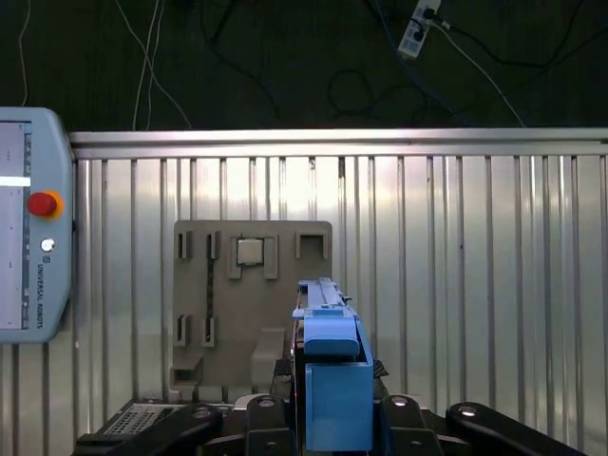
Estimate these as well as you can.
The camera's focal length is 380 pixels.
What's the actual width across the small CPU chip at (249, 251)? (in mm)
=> 33 millimetres
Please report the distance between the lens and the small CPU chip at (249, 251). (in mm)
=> 487 millimetres
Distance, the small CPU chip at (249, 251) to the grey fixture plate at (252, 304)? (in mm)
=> 71 millimetres
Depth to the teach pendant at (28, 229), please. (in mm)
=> 470 millimetres
